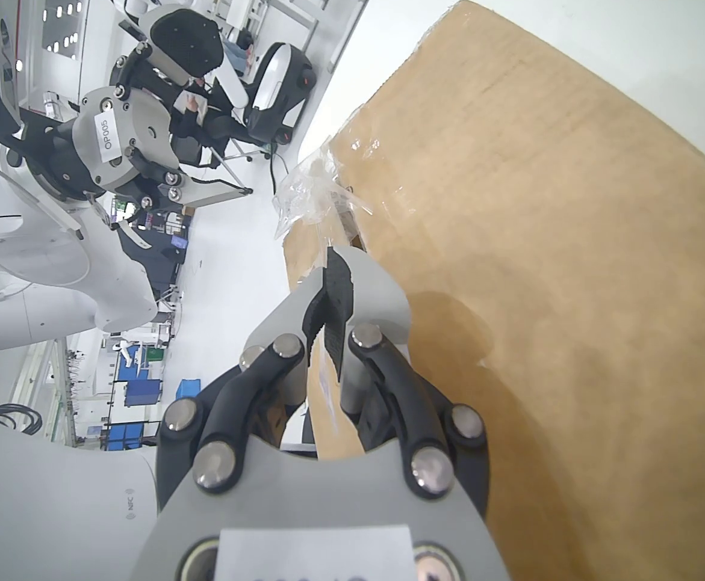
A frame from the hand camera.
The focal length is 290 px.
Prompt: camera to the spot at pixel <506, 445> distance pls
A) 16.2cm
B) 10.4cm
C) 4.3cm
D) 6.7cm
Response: B) 10.4cm

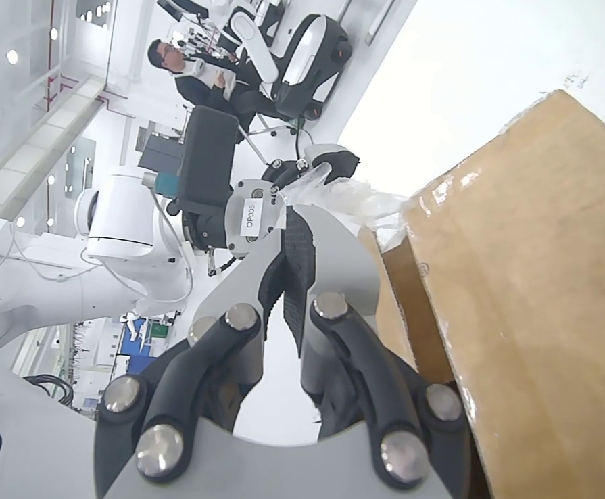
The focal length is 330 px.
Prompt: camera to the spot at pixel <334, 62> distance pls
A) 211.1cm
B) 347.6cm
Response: A) 211.1cm

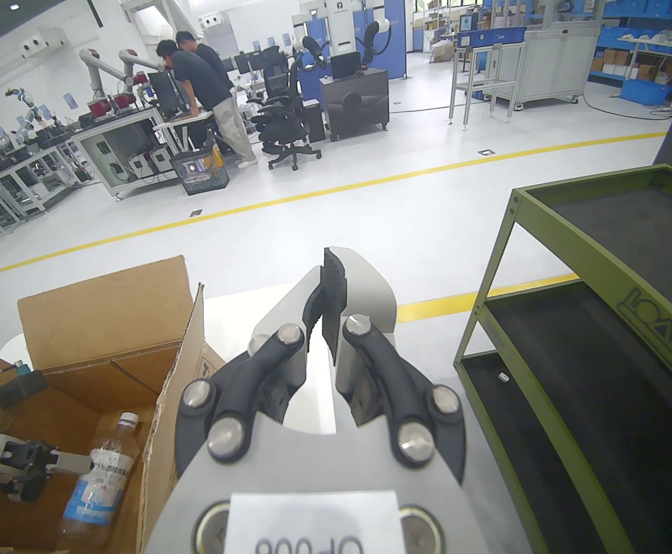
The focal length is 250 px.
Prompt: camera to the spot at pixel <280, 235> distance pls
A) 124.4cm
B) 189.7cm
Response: B) 189.7cm

